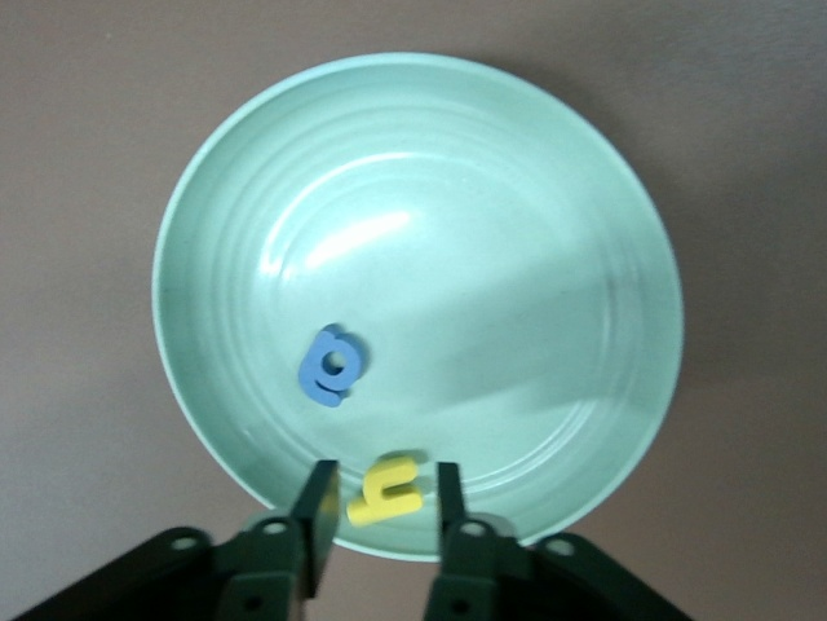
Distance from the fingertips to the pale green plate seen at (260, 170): 13.0 cm.
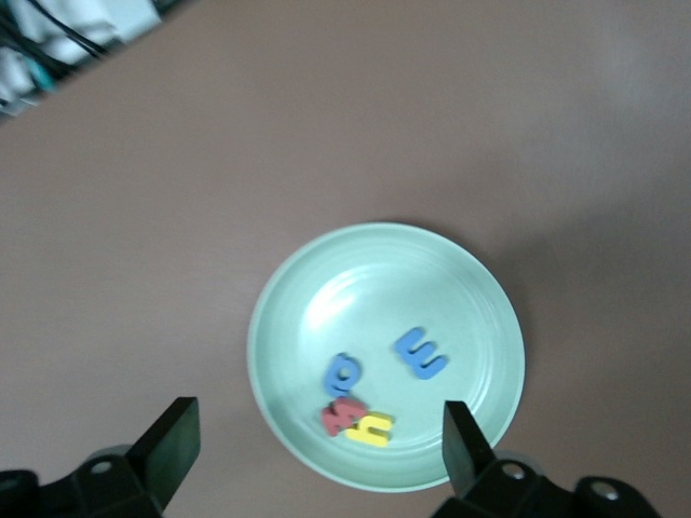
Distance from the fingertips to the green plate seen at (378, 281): 16.6 cm.
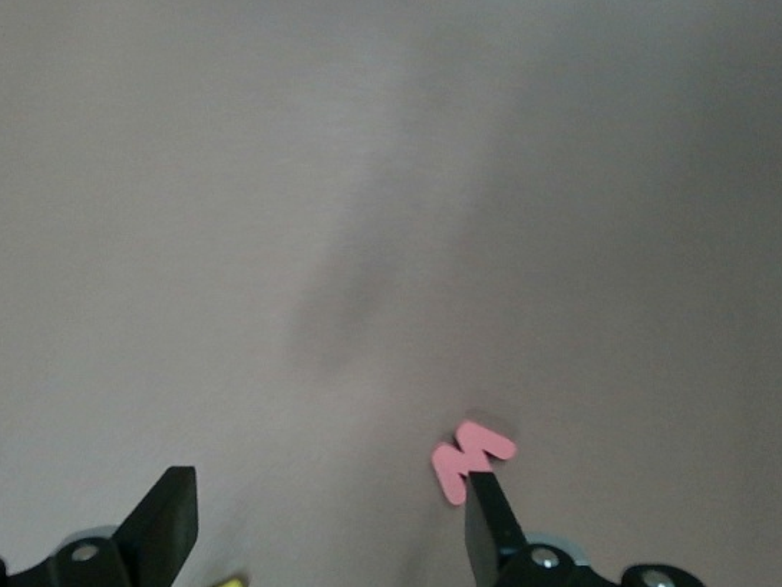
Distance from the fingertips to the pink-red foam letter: 8.7 cm.
